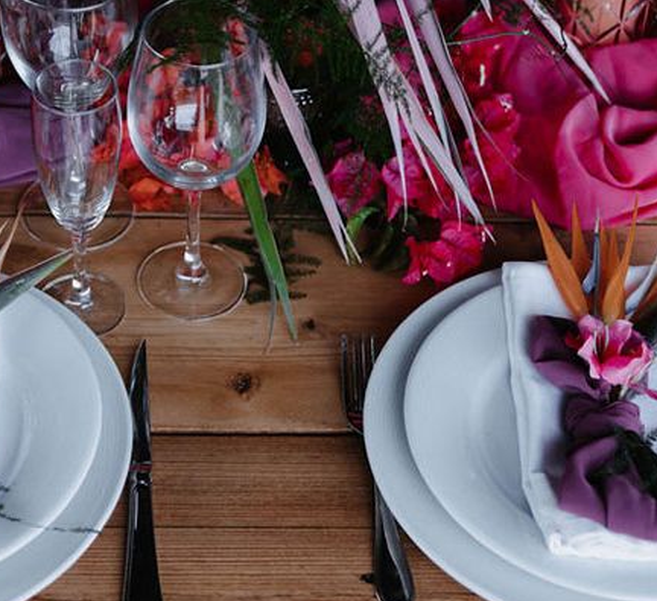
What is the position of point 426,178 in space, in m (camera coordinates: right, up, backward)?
(0.08, 0.09, -1.03)

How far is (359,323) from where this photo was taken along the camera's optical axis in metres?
0.99

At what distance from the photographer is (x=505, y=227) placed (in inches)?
42.6

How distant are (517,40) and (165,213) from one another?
335 mm

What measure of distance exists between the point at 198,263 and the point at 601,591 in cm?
40

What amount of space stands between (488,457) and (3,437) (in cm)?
31

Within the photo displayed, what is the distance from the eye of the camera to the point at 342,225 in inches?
40.2

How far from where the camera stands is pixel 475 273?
3.42ft

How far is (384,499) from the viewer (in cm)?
85

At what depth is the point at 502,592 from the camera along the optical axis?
799 mm

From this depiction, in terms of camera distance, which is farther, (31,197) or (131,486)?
(31,197)

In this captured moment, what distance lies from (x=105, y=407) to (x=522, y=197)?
396 mm

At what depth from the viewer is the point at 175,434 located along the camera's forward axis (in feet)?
2.98

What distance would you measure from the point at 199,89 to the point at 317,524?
0.94 ft

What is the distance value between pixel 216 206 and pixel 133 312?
0.46 ft

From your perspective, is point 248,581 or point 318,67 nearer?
point 248,581

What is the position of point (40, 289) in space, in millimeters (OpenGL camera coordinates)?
(-210, 8, -965)

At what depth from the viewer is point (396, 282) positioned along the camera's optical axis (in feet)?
3.38

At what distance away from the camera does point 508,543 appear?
0.81 metres

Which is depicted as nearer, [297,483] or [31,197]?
[297,483]

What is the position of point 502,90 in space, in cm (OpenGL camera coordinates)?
(15, 18, -114)
